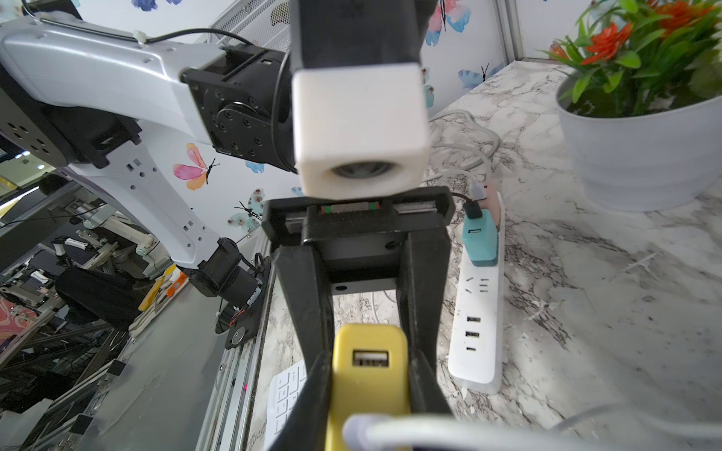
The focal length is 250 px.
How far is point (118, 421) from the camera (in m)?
0.510
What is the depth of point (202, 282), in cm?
44.0
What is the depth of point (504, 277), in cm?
28.5
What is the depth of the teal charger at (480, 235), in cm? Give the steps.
Physical size ≈ 5.0 cm
Edges: (480, 217), (480, 266)
Size in pixels = 266 - 217 = 49 px
Depth = focal length × physical size / size in pixels = 250 × 5.0 / 49 = 25.5 cm
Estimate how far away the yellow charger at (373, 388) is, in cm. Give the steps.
Physical size ≈ 2.4 cm
Edges: (331, 385), (408, 392)
Size in pixels = √((408 - 331)² + (392 - 385)²) = 77 px
Depth = focal length × physical size / size in pixels = 250 × 2.4 / 77 = 7.8 cm
